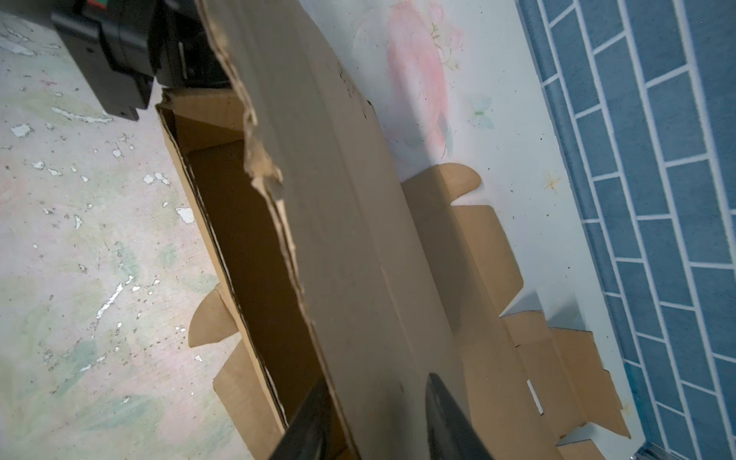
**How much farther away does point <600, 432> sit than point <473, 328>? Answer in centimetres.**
Around 7.5 centimetres, I think.

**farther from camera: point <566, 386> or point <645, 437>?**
The farther one is point <645, 437>.

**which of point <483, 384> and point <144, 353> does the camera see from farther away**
The farther one is point <483, 384>.

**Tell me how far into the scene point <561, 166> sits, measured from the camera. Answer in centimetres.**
Roughly 38.9 centimetres from the viewpoint.

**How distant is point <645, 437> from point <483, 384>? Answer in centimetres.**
Roughly 40.9 centimetres in a straight line.

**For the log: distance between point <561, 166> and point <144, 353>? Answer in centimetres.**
Close to 55.1 centimetres.

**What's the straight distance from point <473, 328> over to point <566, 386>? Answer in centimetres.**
It's about 17.2 centimetres.

